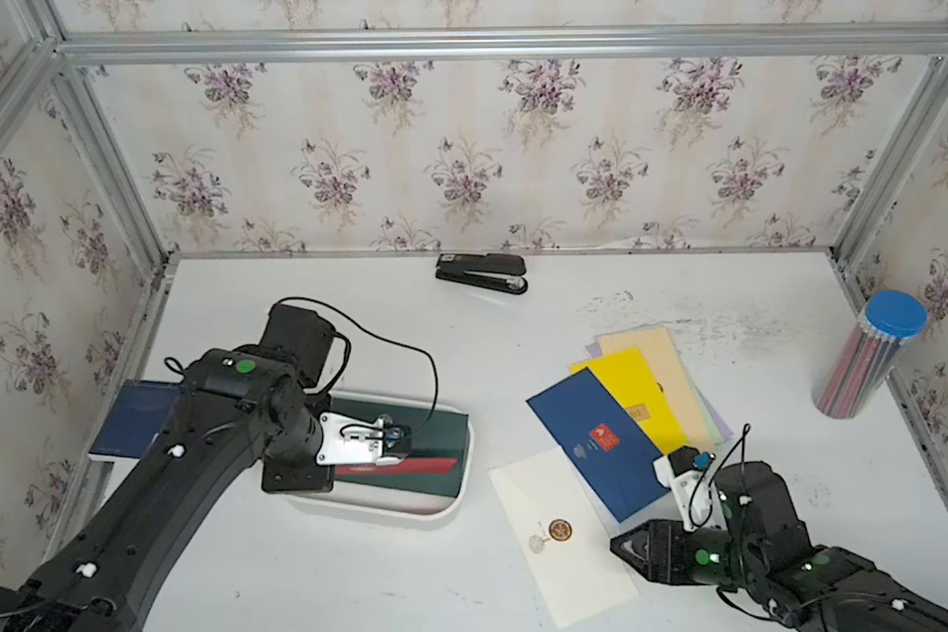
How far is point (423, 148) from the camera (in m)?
1.120
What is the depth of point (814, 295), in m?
1.185
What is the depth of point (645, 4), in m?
0.964
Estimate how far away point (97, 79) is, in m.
1.016
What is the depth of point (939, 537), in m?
0.939
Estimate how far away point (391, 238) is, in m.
1.252
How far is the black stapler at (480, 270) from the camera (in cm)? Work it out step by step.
Real size ~ 15.7 cm
Endpoints: (432, 263), (527, 277)
Apparent size = sqrt((527 - 432)**2 + (277 - 263)**2) = 96 px
Focal length ~ 730 px
Depth = focal length * real size / apparent size = 730 * 15.7 / 96 = 119.4 cm
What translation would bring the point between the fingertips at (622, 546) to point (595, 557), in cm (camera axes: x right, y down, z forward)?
-2.6, 2.7, 3.9
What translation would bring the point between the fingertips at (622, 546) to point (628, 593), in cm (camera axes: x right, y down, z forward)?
1.0, 6.2, 1.5
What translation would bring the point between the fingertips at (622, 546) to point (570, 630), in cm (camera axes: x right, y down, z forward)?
-6.4, 9.2, -1.8
